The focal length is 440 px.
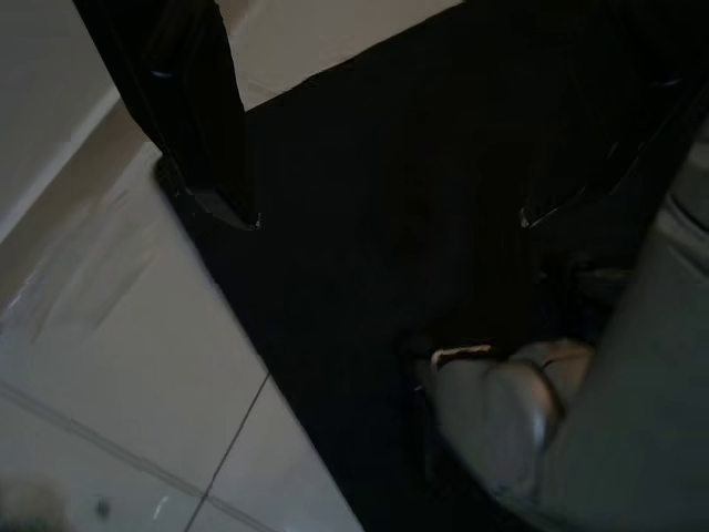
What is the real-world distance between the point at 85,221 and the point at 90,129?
0.148 meters

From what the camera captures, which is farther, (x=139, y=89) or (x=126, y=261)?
(x=126, y=261)

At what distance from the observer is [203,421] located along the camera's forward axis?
24.51 inches

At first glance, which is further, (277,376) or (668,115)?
(277,376)

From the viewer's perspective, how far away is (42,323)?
662mm

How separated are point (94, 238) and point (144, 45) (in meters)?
0.739

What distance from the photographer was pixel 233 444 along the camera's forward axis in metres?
0.615

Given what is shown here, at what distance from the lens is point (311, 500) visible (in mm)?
594

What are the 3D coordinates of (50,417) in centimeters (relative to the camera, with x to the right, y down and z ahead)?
(-43.6, 20.1, 61.9)

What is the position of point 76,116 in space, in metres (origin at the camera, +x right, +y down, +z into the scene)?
(-0.379, -0.218, 0.589)

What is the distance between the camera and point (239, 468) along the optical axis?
60.7 cm

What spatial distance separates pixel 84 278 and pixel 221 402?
0.961ft

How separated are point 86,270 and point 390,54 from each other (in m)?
0.643

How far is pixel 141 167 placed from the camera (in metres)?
0.713

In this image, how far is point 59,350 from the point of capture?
25.38 inches

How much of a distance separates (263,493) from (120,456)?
208mm

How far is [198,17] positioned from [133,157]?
72.9 centimetres

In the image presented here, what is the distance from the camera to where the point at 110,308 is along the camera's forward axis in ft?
2.165

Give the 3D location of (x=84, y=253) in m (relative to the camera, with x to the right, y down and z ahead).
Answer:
(-0.429, -0.037, 0.687)

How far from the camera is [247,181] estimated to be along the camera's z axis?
0.100 m
